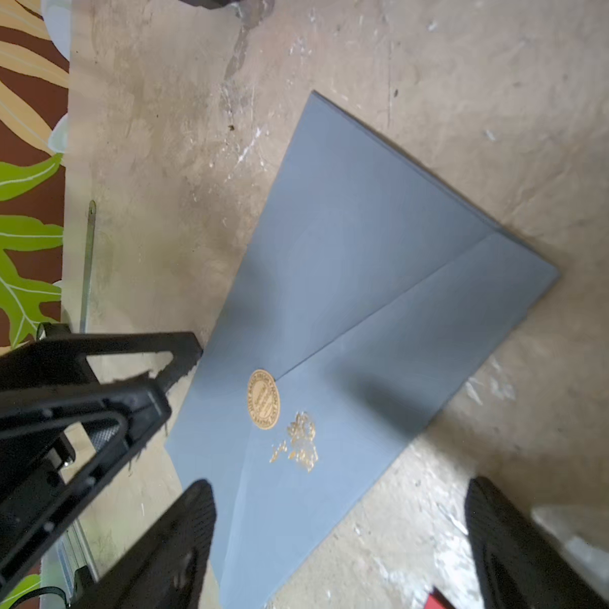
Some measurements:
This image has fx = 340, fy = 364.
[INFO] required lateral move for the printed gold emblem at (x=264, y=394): left
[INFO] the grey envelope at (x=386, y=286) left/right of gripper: right
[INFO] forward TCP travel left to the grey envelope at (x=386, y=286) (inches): 1.6
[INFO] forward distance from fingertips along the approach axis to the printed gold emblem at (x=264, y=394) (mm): 60
